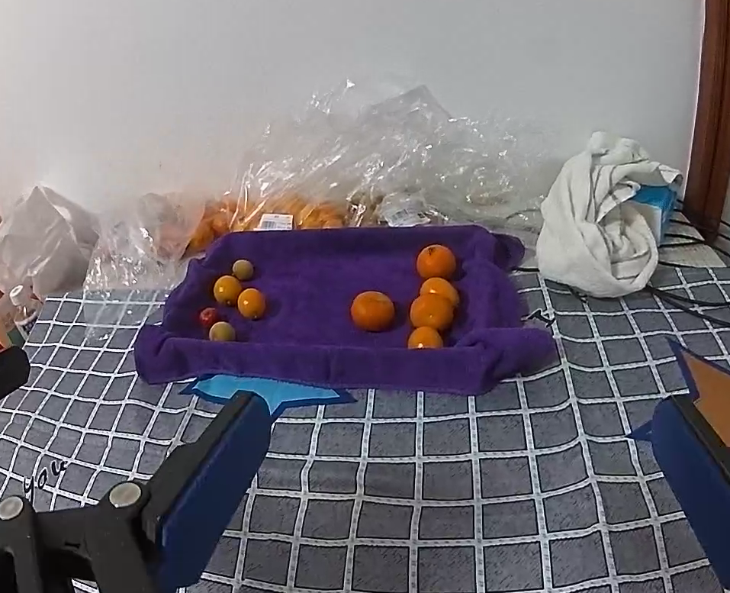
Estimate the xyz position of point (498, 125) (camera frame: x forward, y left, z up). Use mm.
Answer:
(557, -166, 219)

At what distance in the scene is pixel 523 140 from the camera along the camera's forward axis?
0.55 m

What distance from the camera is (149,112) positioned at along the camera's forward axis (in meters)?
0.67

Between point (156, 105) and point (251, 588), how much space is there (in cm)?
67.4

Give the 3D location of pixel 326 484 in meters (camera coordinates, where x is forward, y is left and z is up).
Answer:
(0.335, 0.033, -0.140)

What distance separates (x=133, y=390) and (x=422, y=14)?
1.862 ft

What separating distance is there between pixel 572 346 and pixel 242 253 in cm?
40.7

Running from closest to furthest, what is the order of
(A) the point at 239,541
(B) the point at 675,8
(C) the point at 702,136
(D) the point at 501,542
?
1. (D) the point at 501,542
2. (A) the point at 239,541
3. (B) the point at 675,8
4. (C) the point at 702,136

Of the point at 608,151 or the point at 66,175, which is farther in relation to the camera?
the point at 66,175

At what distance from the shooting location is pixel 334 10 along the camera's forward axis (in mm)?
551

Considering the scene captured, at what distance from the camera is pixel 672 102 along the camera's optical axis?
0.55 m

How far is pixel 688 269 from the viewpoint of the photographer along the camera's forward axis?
0.45 metres

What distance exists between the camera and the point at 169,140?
0.69m

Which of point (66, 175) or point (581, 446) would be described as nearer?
point (581, 446)

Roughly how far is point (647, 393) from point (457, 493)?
181mm

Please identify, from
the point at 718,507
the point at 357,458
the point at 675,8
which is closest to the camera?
the point at 718,507

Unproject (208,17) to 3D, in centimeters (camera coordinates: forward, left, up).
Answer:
(57.0, 24.7, 39.0)

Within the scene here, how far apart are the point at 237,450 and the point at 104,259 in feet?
1.97

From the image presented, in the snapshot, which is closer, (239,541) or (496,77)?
(239,541)

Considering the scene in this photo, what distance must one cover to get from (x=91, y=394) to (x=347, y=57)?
20.85 inches

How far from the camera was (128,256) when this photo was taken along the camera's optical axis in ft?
1.94

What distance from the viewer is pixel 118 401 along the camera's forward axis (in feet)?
1.42

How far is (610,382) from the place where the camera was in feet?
1.16
